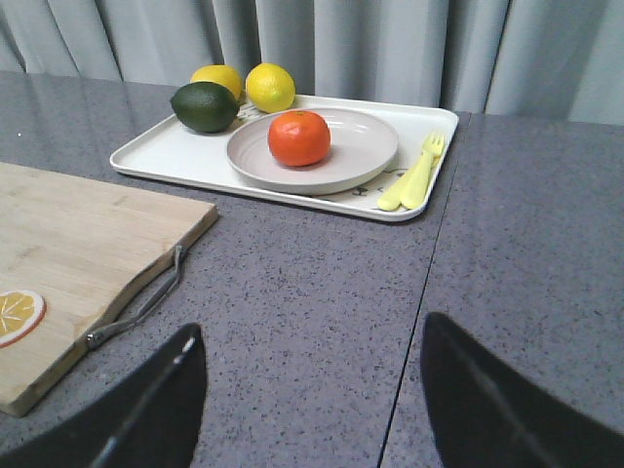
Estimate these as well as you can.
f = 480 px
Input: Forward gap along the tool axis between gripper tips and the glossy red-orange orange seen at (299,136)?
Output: Around 0.418 meters to go.
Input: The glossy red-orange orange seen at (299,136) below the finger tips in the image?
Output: No.
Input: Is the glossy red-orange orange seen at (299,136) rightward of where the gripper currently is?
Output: no
